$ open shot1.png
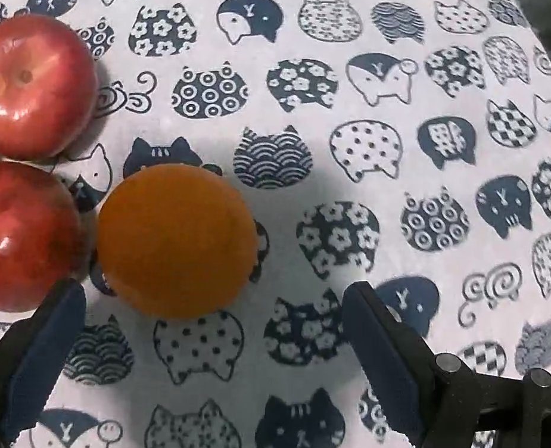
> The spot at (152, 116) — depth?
18.1 cm
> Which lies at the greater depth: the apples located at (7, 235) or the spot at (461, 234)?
The spot at (461, 234)
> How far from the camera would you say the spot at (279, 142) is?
18.8 cm
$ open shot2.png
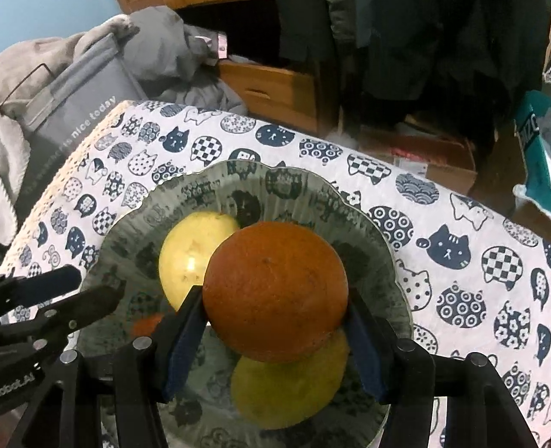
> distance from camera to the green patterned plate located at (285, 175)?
23.3 cm
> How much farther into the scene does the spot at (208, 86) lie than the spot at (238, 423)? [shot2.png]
52.0 cm
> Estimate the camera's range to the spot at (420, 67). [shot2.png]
29.7 cm
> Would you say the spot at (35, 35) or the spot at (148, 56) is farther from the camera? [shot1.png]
The spot at (148, 56)
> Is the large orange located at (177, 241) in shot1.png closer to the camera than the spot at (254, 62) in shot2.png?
Yes
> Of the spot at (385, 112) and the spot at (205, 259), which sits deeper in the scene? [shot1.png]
The spot at (385, 112)
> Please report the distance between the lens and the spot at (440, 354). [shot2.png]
14.4 cm
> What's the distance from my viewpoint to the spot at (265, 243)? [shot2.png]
9.9 cm
